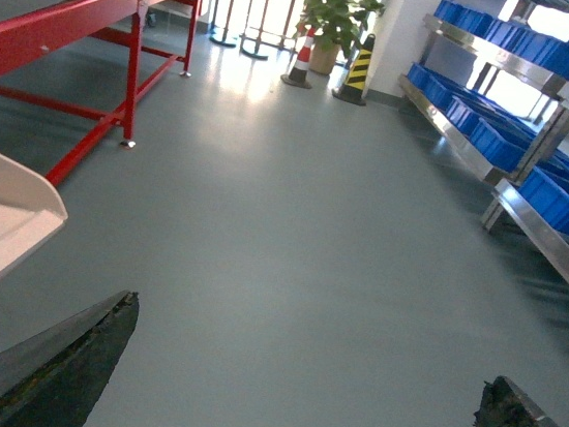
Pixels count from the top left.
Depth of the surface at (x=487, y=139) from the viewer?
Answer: Around 2.543 metres
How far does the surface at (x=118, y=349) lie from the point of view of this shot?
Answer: Around 0.100 metres
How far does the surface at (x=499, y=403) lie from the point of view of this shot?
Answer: Around 0.088 metres
